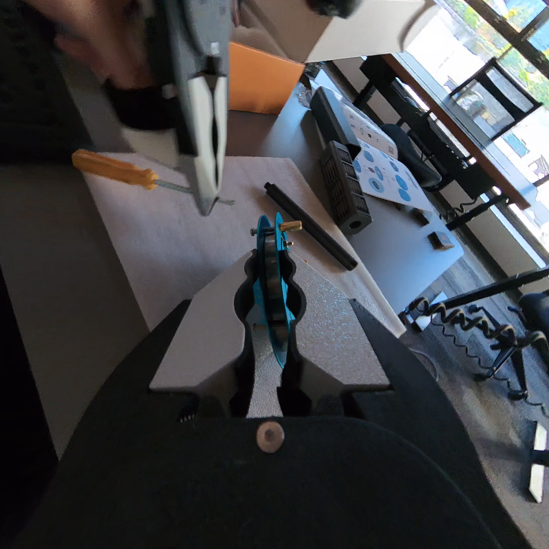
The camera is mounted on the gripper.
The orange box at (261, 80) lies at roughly 354mm from the camera.
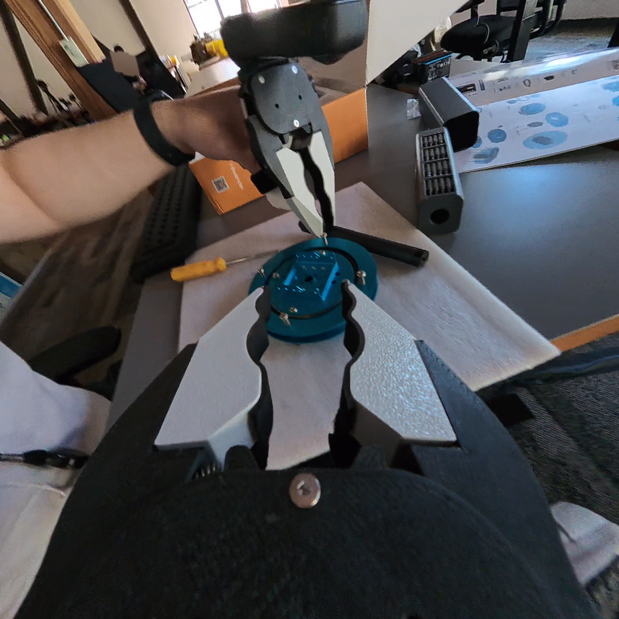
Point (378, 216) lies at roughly 313mm from the camera.
